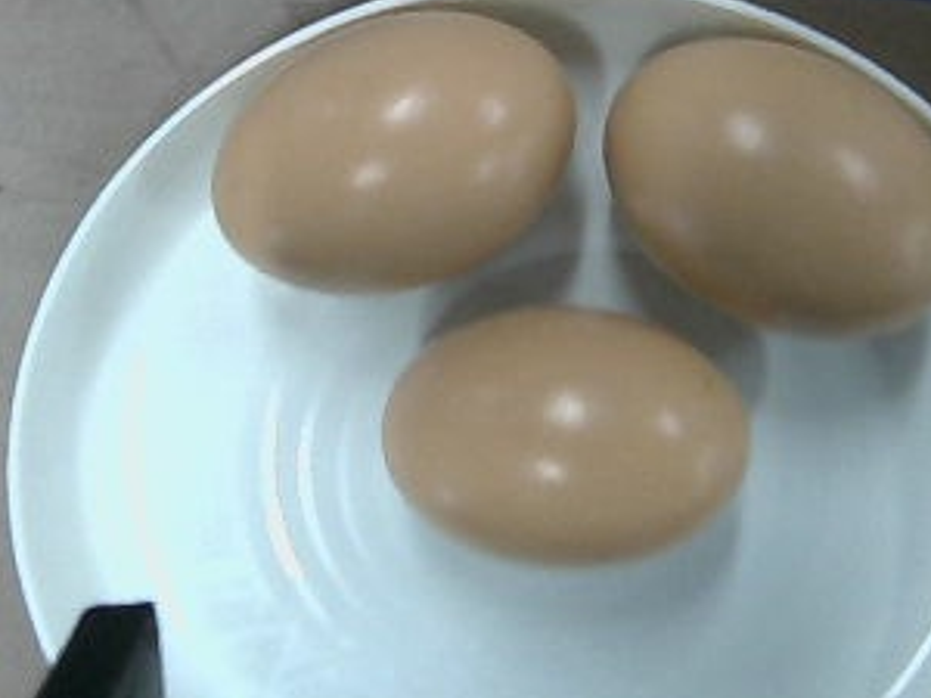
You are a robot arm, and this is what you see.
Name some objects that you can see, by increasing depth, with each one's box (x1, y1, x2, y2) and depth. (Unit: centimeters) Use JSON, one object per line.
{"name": "brown egg", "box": [211, 9, 577, 292], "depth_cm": 20.8}
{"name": "brown egg", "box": [382, 307, 748, 565], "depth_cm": 21.4}

